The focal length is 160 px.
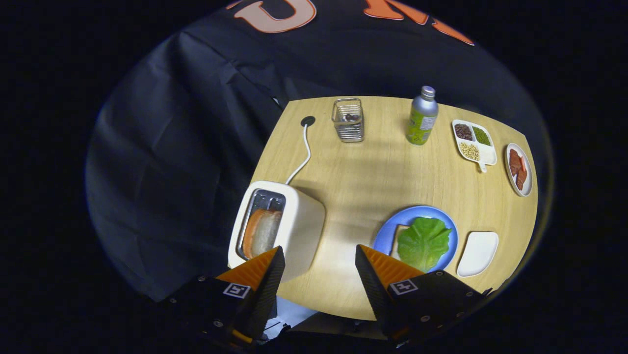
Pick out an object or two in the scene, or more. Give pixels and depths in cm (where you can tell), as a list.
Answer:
- round wooden table (363, 177): 39.8 cm
- leafy greens (423, 242): 26.1 cm
- wire holder (348, 120)
- bread slice (262, 230)
- small white tray (477, 253)
- metal bottle (422, 117): 26.1 cm

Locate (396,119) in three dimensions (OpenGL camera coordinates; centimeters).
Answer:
(24.4, 22.9, -42.2)

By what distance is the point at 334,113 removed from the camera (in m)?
0.388

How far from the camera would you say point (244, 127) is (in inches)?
30.19

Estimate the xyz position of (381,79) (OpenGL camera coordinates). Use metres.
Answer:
(0.244, 0.457, -0.458)

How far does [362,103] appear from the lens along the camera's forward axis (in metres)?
0.488

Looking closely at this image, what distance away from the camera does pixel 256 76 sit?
614 mm

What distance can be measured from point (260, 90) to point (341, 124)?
0.652 metres

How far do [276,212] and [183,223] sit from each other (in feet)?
1.822

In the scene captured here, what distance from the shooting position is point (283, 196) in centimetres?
26.2

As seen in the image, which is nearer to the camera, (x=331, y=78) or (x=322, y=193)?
(x=322, y=193)

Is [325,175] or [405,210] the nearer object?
[405,210]

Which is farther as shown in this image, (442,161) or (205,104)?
(205,104)

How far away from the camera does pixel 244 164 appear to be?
0.854m

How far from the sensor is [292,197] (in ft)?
0.834

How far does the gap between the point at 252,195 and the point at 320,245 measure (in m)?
0.212

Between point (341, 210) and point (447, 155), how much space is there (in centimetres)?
34.2

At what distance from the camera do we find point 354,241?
0.346m
